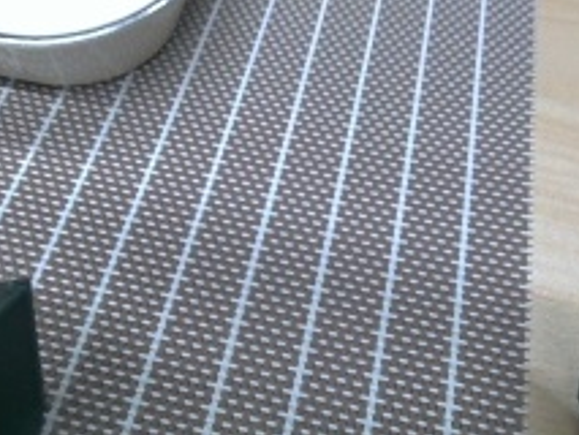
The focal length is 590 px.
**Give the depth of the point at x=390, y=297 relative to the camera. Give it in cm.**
Depth: 10.9 cm.

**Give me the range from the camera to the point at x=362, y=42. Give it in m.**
The camera is 0.144 m from the point at x=362, y=42.

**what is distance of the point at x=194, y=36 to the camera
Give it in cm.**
The camera is 14.2 cm from the point at x=194, y=36.

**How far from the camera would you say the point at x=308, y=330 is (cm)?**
It's 10.4 cm away.

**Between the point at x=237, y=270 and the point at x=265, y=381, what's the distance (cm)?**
That's roughly 2.2 cm.

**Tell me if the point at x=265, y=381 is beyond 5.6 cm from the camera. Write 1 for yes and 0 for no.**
1

